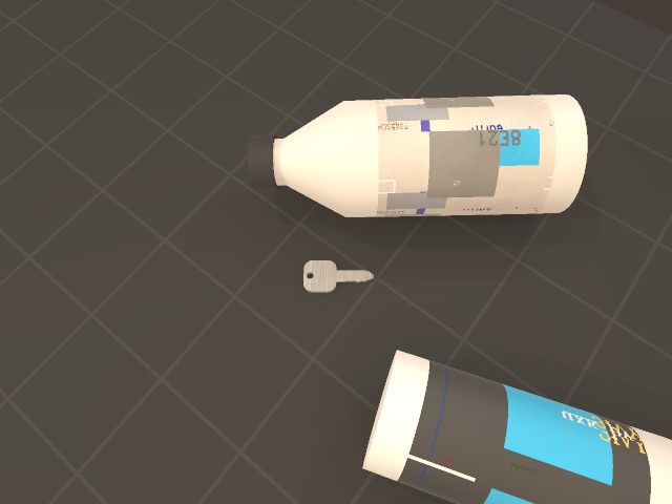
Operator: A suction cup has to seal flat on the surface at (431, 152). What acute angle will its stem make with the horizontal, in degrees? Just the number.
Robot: 61
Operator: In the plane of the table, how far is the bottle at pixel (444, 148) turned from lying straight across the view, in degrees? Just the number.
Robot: 0
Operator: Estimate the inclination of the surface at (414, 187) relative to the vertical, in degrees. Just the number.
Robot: 30
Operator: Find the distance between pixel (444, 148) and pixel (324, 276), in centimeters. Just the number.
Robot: 9.6
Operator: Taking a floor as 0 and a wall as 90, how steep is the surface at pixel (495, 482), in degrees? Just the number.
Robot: 32
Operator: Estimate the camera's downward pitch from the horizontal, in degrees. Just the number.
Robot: 67
